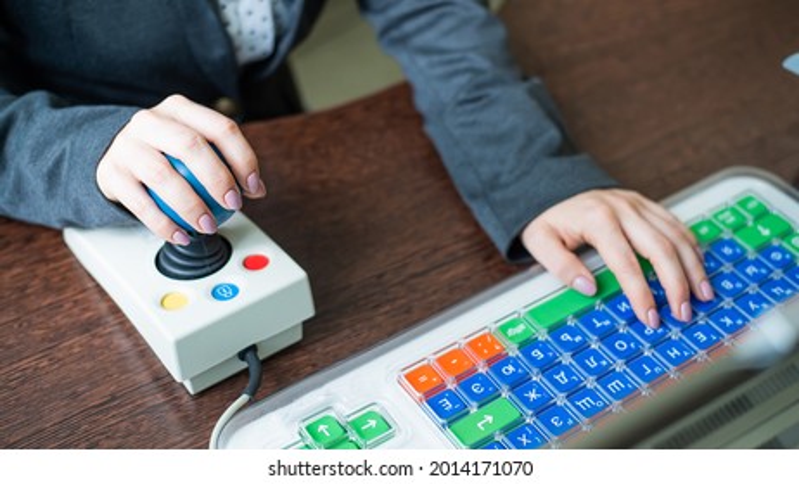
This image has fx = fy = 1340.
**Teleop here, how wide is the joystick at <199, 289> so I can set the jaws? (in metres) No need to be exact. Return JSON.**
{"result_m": 0.15}

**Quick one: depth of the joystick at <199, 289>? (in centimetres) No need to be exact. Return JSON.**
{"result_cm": 87}

